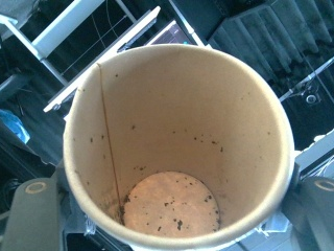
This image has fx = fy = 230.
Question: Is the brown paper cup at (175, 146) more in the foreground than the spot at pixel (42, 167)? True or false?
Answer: true

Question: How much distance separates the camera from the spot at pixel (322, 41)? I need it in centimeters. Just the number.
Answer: 215.7

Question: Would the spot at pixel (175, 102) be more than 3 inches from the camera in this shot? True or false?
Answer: true

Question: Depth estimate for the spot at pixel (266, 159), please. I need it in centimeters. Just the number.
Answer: 8.4

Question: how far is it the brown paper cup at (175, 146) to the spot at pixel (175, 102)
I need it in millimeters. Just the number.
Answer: 42

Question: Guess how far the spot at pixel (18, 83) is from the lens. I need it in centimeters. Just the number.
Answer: 160.6

